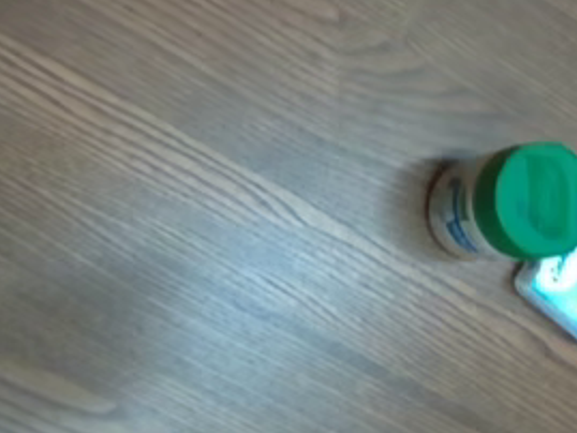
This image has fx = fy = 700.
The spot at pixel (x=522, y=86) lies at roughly 48.8 cm from the camera.
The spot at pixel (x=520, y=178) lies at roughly 38.5 cm from the camera.
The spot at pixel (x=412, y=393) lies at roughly 45.0 cm from the camera.
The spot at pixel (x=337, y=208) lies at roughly 44.6 cm from the camera.
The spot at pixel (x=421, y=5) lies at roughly 47.3 cm from the camera.
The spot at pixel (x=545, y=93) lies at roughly 49.2 cm from the camera.
